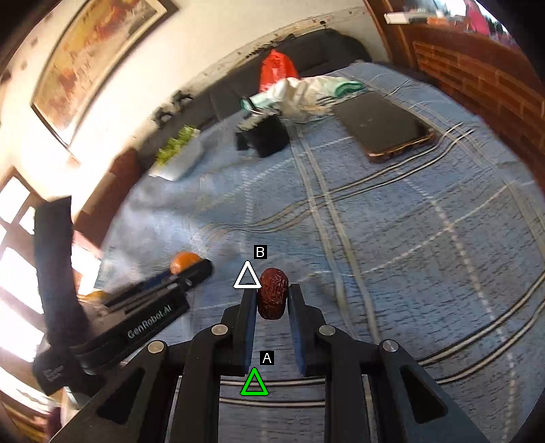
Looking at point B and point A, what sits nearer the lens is point A.
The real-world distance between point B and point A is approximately 9.0 cm.
